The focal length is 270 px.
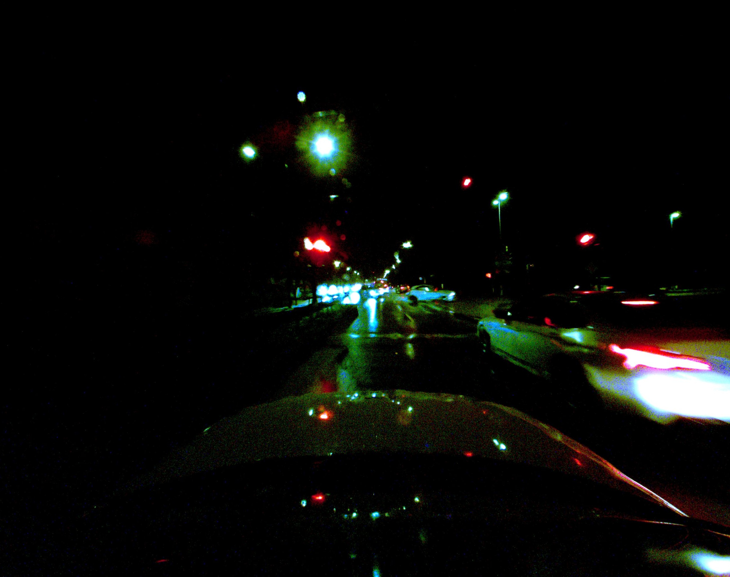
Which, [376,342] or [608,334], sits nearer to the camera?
[608,334]

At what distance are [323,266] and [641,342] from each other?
10.8 metres

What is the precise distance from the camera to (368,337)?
839cm

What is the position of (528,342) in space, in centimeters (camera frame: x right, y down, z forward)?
(244, 85, 422)

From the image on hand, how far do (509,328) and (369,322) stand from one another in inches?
282

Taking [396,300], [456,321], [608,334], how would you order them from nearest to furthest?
[608,334]
[456,321]
[396,300]

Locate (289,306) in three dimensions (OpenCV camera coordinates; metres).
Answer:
(-5.48, 1.31, 18.47)

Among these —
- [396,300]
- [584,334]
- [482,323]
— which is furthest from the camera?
[396,300]

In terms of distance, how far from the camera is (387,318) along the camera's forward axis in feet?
42.8

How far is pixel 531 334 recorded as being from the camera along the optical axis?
13.7 feet

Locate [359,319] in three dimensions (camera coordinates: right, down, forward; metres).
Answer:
(-0.51, 1.52, 12.83)

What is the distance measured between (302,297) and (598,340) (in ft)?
61.6

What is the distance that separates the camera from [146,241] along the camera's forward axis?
12.5 ft

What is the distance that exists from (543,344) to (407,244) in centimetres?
5882

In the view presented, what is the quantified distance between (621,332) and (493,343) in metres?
2.90

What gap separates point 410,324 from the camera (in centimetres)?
1078

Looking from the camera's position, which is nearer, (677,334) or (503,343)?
(677,334)

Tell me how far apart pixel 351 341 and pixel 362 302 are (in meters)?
18.0

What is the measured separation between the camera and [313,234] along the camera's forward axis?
12.4m

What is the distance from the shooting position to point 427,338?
313 inches

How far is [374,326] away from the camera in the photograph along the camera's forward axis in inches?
409

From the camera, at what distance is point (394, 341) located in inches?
301

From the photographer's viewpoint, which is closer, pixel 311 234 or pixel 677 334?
pixel 677 334
